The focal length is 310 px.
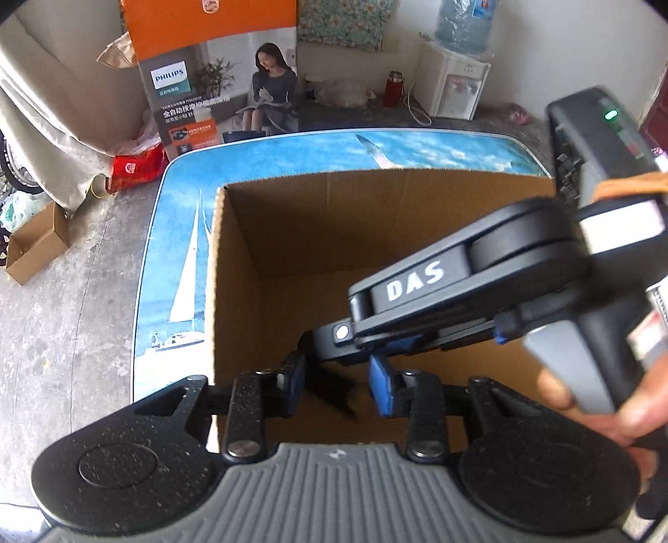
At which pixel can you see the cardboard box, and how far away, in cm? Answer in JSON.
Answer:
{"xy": [234, 272], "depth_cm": 18.8}

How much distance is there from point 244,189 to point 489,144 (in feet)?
1.420

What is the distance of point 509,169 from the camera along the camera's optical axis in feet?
1.330

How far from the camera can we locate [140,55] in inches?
20.59

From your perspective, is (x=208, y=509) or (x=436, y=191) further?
(x=436, y=191)

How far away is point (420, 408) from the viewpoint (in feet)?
0.249

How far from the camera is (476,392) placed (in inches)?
3.24

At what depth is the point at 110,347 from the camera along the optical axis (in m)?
0.688

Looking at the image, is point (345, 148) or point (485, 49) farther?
point (485, 49)

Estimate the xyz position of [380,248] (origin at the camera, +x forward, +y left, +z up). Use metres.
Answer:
(0.275, -0.040, 0.032)

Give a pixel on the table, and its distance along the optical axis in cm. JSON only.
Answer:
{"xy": [184, 259], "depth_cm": 29.3}

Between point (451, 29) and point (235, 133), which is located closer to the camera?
point (235, 133)

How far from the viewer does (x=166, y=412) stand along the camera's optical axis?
76mm

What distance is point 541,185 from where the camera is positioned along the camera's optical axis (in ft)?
0.752

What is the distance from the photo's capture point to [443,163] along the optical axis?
393mm

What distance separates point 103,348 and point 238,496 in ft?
2.997

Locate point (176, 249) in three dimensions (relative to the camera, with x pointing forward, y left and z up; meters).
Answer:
(0.299, 0.169, 0.037)

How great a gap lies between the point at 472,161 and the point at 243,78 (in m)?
0.686

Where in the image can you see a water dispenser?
[453, 84]

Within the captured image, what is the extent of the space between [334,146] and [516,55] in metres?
1.673
